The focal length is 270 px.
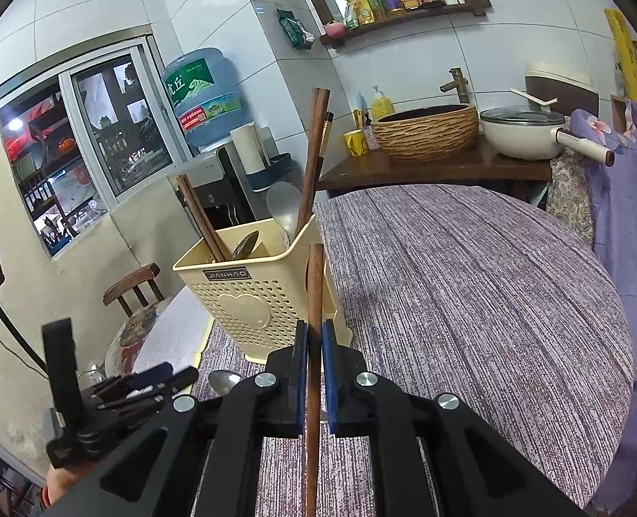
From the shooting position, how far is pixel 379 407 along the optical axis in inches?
2.47

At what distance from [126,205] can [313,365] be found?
1.04 m

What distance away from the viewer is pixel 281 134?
932mm

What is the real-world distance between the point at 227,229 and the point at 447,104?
105.1cm

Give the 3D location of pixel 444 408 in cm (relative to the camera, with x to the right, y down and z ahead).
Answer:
(3.6, 4.2, 5.9)

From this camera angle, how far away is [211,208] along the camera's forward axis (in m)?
1.01

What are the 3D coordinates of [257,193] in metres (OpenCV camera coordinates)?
(-0.218, -0.235, 0.912)

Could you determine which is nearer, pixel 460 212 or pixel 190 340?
pixel 190 340

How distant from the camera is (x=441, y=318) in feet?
0.88

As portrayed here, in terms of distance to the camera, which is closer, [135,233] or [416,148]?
[416,148]

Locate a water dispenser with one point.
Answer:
(209, 98)

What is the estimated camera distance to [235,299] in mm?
226

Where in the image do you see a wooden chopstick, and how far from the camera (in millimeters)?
(314, 326), 117 millimeters

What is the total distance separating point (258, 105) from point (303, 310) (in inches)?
37.61

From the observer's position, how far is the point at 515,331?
21.1cm

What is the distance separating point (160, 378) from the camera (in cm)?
22.7

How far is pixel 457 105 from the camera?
759 mm

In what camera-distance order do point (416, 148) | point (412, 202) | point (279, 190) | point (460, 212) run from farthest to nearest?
point (416, 148) > point (412, 202) > point (460, 212) > point (279, 190)
